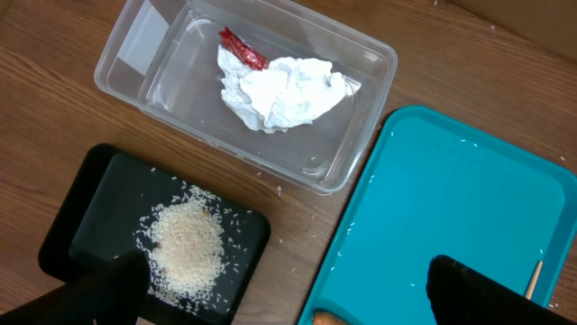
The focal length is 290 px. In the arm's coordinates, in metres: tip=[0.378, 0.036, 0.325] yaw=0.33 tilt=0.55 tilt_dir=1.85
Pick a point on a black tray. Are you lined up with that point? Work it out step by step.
Black tray: at (119, 186)
Where the gripper would land: (281, 206)
Gap right in the image ≈ -0.236 m
Gap up in the image ≈ 0.027 m
Image right, in the arm's axes = (cos(yaw), sin(yaw)) = (cos(0.33), sin(0.33)) = (0.946, 0.324)
Image up, in the arm's axes = (-sin(yaw), cos(yaw)) = (-0.324, 0.946)
Move = gap right * image right + gap up * image up = -0.236 * (0.946, 0.324) + 0.027 * (-0.324, 0.946) = (-0.232, -0.051) m
Goal = tip + move = (0.378, 0.036) + (-0.232, -0.051) = (0.146, -0.015) m
Distance to move = sqrt((-0.232)^2 + (-0.051)^2) = 0.238 m
Lined up (within 0.02 m)? 0.238 >= 0.02, so no
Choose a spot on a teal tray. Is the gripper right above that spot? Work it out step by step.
Teal tray: at (460, 197)
Where the gripper would land: (281, 206)
Gap right in the image ≈ 0.259 m
Gap up in the image ≈ 0.015 m
Image right, in the arm's axes = (cos(yaw), sin(yaw)) = (cos(0.33), sin(0.33)) = (0.946, 0.324)
Image up, in the arm's axes = (-sin(yaw), cos(yaw)) = (-0.324, 0.946)
Move = gap right * image right + gap up * image up = 0.259 * (0.946, 0.324) + 0.015 * (-0.324, 0.946) = (0.240, 0.098) m
Goal = tip + move = (0.378, 0.036) + (0.240, 0.098) = (0.618, 0.134) m
Distance to move = sqrt(0.240^2 + 0.098^2) = 0.259 m
Lined up (within 0.02 m)? 0.259 >= 0.02, so no
